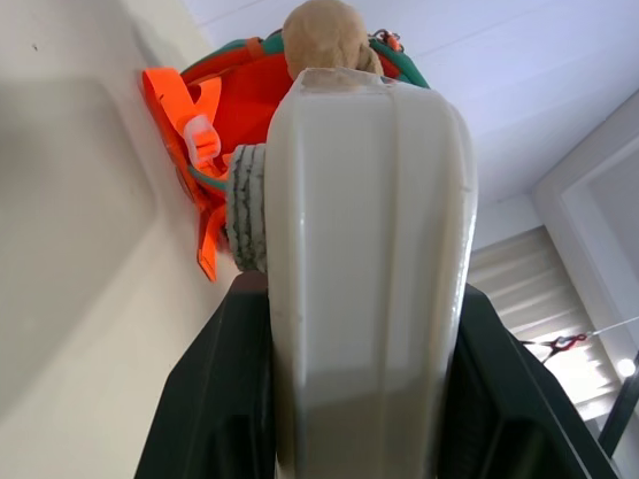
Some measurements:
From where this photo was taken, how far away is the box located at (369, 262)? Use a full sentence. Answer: The distance from the camera to the box located at (369, 262) is 6.3 centimeters.
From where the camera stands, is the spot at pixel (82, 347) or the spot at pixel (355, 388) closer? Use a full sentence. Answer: The nearer to the camera, of the spot at pixel (82, 347) and the spot at pixel (355, 388), is the spot at pixel (355, 388).
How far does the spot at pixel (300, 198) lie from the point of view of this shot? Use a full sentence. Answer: Looking through the camera, the spot at pixel (300, 198) is about 6.2 centimeters away.
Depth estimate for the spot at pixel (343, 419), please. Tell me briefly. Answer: The spot at pixel (343, 419) sits 6.6 centimeters from the camera.
